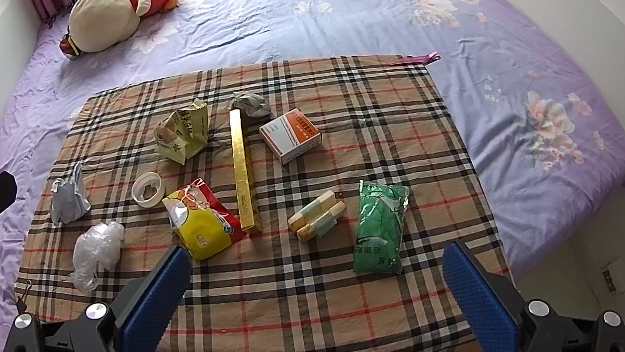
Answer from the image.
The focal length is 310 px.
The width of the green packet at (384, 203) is 4.0 cm.
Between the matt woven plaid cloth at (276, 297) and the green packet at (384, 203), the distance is 12.8 cm.
